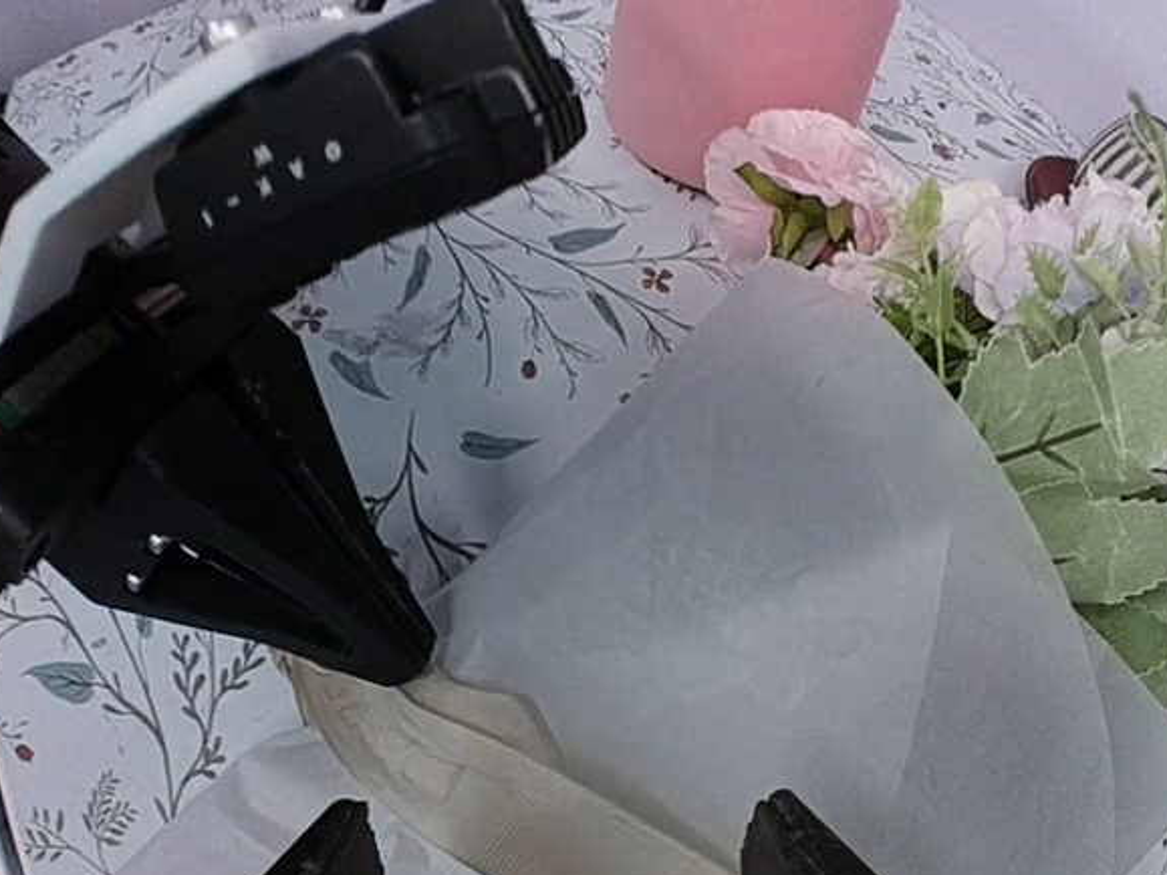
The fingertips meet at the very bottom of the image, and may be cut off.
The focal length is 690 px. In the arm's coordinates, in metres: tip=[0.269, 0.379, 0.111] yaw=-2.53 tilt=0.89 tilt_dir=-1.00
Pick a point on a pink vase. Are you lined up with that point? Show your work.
Pink vase: at (696, 65)
Spot straight below the gripper: (553, 820)
Gap right in the picture: about 0.060 m
Gap up in the picture: about 0.252 m
Picture right, in the arm's axes = (cos(yaw), sin(yaw)) = (cos(-2.53), sin(-2.53)) = (-0.819, -0.574)
Picture up, in the arm's axes = (-sin(yaw), cos(yaw)) = (0.574, -0.819)
Move = gap right * picture right + gap up * picture up = 0.060 * (-0.819, -0.574) + 0.252 * (0.574, -0.819) = (0.096, -0.241) m
Target = tip + move = (0.269, 0.379) + (0.096, -0.241) = (0.365, 0.138) m
Distance to move = sqrt(0.096^2 + (-0.241)^2) = 0.259 m
Lined up (within 0.02 m)? 0.259 >= 0.02, so no
